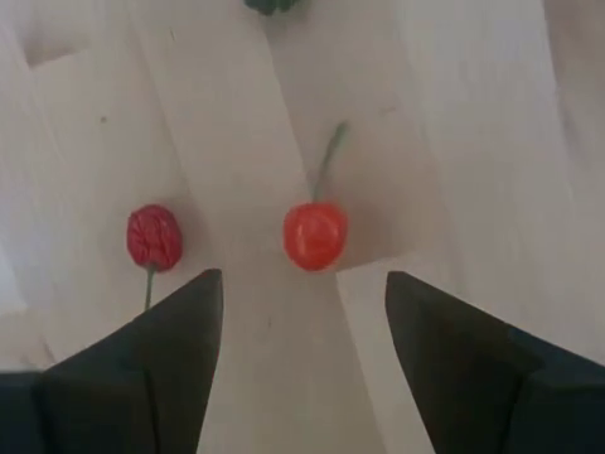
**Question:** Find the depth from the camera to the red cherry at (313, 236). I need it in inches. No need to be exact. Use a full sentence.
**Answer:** The depth of the red cherry at (313, 236) is 6 in.

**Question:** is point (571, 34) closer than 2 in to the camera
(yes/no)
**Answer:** no

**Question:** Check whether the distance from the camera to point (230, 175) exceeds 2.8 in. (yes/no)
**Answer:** yes

